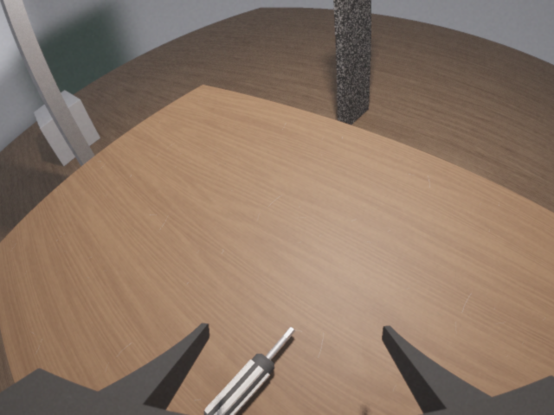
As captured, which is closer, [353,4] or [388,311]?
[388,311]

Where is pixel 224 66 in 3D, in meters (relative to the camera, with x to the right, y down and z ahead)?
(-0.525, -1.369, 2.579)

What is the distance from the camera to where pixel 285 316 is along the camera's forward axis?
25.5cm

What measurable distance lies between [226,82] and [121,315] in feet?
7.619

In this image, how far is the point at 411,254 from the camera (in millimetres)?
275

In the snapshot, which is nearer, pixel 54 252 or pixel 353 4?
pixel 54 252

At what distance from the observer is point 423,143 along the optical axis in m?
1.397

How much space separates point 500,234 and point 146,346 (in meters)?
0.403

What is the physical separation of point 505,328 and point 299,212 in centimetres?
25.8

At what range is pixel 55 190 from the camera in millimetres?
463

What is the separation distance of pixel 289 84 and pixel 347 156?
1878mm

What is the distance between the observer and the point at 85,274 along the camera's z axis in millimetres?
319

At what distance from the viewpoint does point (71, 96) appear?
189.7 centimetres

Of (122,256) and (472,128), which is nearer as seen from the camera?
(122,256)

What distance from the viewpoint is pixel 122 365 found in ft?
0.775

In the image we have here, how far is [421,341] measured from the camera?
21.4 cm

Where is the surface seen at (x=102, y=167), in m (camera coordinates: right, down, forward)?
(-0.329, -0.075, 0.479)
